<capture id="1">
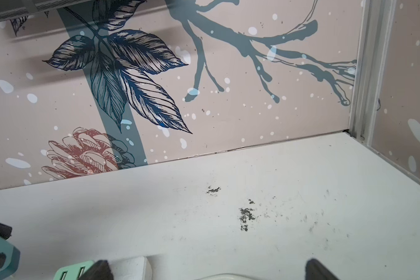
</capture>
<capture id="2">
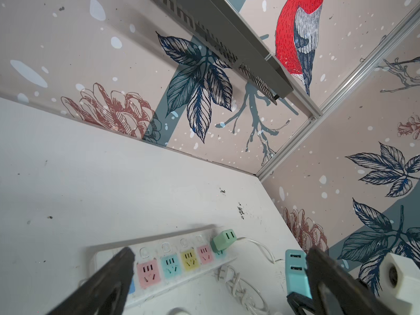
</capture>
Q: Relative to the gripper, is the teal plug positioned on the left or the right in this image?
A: right
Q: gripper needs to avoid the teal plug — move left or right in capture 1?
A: right
